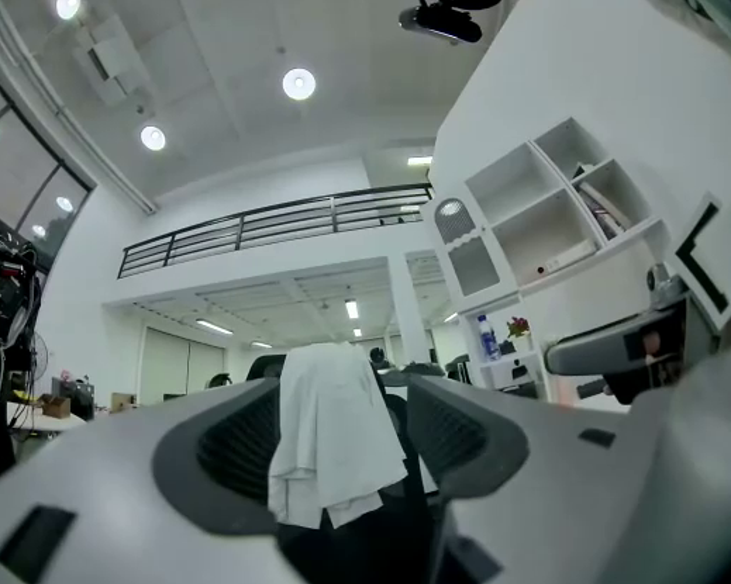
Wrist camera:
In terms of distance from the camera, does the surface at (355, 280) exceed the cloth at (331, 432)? Yes
